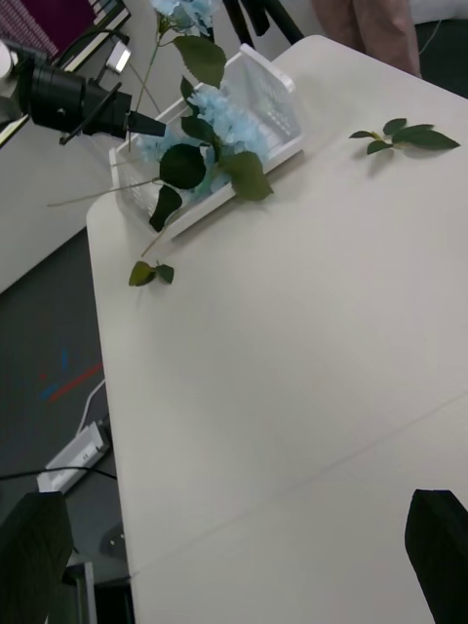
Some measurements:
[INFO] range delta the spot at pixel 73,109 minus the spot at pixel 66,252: -213.8 centimeters
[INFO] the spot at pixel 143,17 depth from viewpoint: 189.8 centimeters
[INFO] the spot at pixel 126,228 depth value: 88.3 centimeters
